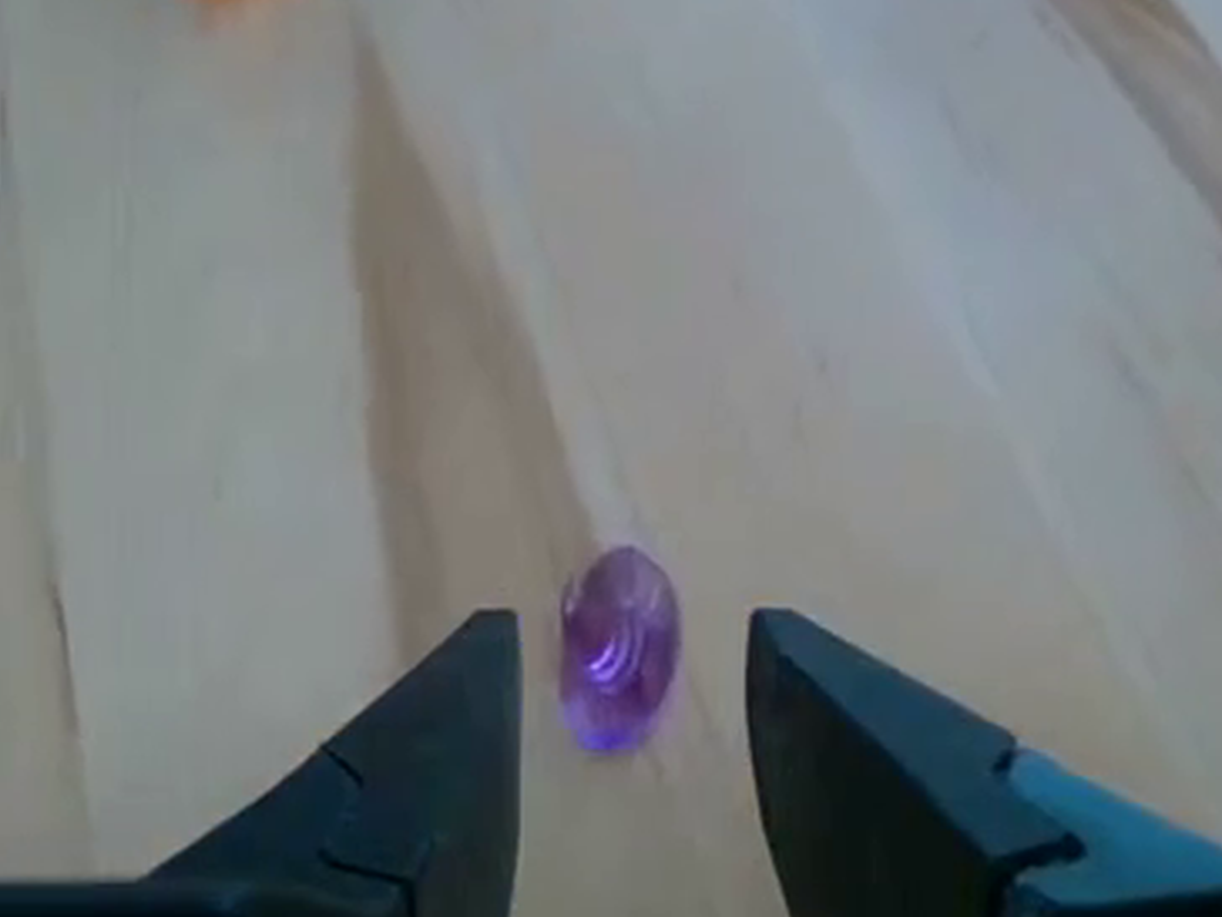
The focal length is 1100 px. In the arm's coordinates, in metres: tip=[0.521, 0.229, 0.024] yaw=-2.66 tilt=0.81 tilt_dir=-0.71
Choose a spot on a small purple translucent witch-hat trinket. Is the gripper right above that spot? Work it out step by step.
Small purple translucent witch-hat trinket: pixel (619, 646)
Where the gripper would land: (705, 694)
Offset right in the image ≈ -0.010 m
Offset up in the image ≈ 0.006 m
Image right, in the arm's axes = (cos(yaw), sin(yaw)) = (cos(-2.66), sin(-2.66)) = (-0.886, -0.463)
Image up, in the arm's axes = (-sin(yaw), cos(yaw)) = (0.463, -0.886)
Move = offset right × image right + offset up × image up = -0.010 × (-0.886, -0.463) + 0.006 × (0.463, -0.886) = (0.012, -0.001) m
Goal = tip + move = (0.521, 0.229) + (0.012, -0.001) = (0.533, 0.228) m
Length of the move = √(0.012² + (-0.001)²) = 0.012 m
Lined up (within 0.02 m)? 0.012 < 0.02, so yes
